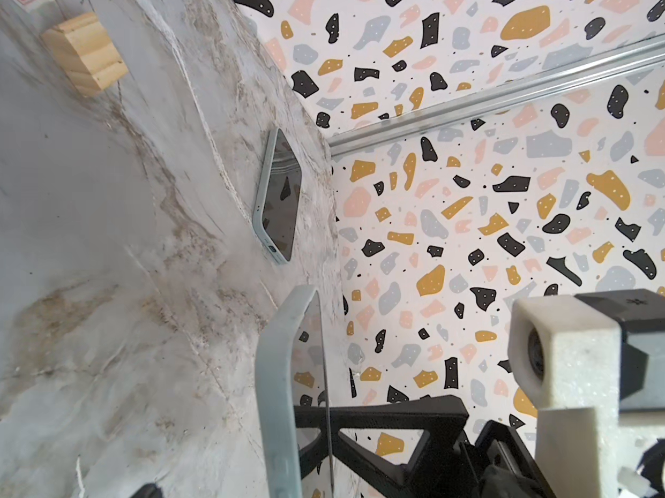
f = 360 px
Moving your eyes upward from the bottom of the picture, which do you hit first: the small wooden block @ x=77, y=42 or the phone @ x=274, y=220?
the phone
On a mirror-reversed display of this view, which side of the small wooden block @ x=77, y=42 would the phone show up on, left or right?
left
If the phone shifted slightly right in the frame, would the horizontal distance between the phone and the small wooden block @ x=77, y=42 shrink?
no
If objects were handed over in order from the top of the image to the bottom, which of the phone or the small wooden block @ x=77, y=42 would be handed over last?
the phone
Towing the phone and the small wooden block @ x=77, y=42 away from the lens together, is the small wooden block @ x=77, y=42 the trailing one?
yes
